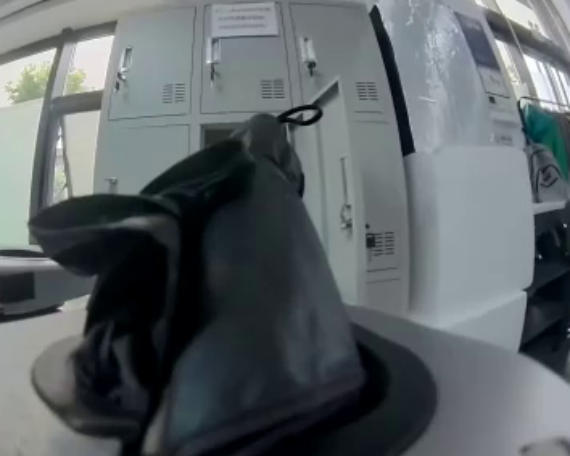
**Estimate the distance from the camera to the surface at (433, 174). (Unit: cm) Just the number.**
64.8

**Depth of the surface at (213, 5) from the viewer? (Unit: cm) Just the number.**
56.8

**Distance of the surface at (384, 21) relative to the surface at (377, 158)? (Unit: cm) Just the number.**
54.9

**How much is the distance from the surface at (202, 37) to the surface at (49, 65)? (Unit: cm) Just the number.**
168.8

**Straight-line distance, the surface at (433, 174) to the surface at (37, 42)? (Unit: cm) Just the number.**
274.3

